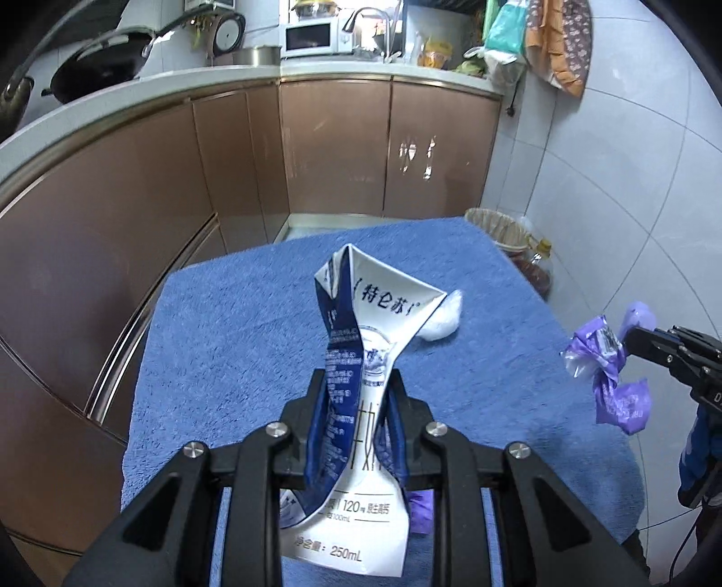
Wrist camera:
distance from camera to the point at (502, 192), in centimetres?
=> 92.5
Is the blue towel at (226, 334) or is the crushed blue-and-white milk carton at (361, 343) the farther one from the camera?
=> blue towel
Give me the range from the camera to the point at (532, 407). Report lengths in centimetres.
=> 24.9
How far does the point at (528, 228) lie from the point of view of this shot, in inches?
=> 36.1
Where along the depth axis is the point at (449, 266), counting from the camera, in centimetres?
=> 41.1
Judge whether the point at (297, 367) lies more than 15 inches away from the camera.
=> no
